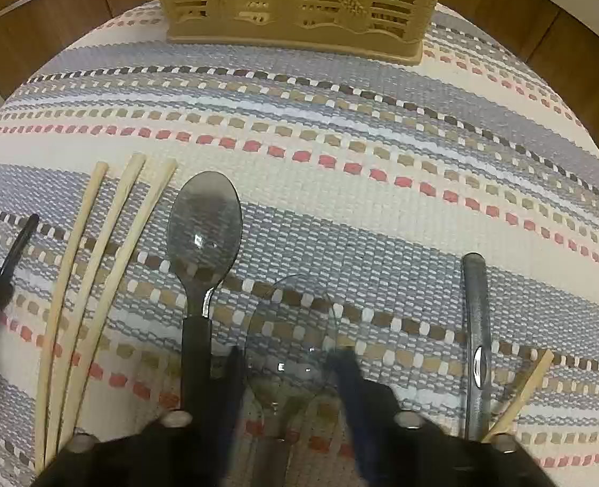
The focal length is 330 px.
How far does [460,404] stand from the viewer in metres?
0.118

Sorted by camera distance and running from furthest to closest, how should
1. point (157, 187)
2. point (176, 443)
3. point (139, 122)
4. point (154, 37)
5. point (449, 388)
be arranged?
point (154, 37) → point (139, 122) → point (157, 187) → point (449, 388) → point (176, 443)

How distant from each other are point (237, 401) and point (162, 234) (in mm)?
88

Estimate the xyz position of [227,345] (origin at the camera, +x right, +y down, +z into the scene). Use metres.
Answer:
(-0.029, 0.041, 0.126)

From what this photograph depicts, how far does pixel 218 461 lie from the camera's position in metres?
0.063

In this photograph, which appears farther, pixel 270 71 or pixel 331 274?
pixel 270 71

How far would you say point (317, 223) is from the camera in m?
0.146

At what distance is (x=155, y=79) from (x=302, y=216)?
0.466 feet

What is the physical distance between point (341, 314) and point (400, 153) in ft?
0.295

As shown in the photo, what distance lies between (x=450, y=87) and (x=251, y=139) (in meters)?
0.139

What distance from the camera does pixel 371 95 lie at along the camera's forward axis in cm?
17.8

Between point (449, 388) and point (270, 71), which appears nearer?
point (449, 388)

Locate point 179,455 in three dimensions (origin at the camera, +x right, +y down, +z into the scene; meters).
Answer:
(-0.029, 0.050, 0.062)

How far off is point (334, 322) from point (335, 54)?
171 mm

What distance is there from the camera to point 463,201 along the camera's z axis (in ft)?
0.505

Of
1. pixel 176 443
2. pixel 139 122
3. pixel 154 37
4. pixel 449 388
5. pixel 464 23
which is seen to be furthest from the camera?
pixel 464 23

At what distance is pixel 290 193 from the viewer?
0.152 m

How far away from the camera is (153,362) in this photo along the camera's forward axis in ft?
0.402

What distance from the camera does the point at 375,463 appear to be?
0.202 feet

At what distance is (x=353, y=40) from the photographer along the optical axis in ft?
0.600

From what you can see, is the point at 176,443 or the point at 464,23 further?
the point at 464,23

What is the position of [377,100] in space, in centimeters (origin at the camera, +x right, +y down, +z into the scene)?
(4.6, -8.4, 17.6)

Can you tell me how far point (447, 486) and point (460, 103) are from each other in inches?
8.22
